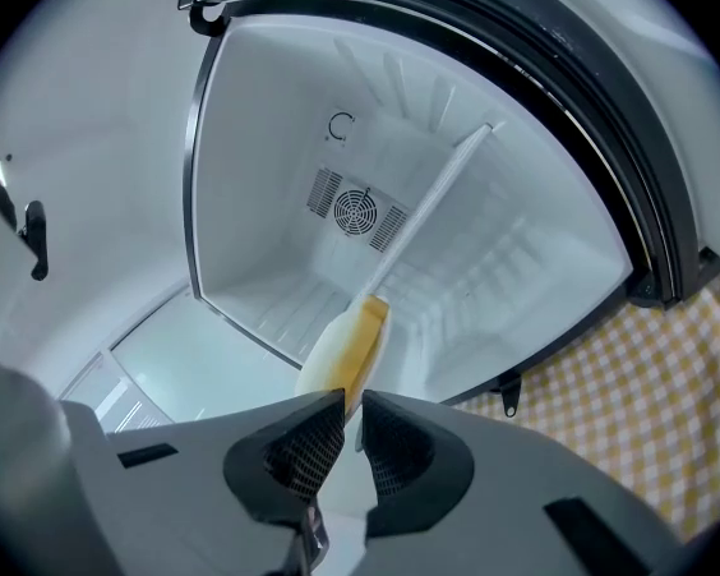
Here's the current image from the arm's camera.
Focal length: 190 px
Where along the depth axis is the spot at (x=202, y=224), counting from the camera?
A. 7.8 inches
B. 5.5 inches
A.
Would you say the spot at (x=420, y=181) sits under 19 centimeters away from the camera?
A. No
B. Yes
A.
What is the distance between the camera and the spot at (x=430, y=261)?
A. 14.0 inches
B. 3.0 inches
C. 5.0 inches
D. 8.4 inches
A.
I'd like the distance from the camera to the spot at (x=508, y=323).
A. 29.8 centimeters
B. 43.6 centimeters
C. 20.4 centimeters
C.
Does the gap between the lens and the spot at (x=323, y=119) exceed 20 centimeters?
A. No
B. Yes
B.
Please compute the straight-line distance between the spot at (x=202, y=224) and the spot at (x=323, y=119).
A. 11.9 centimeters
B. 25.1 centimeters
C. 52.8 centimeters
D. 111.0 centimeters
B.
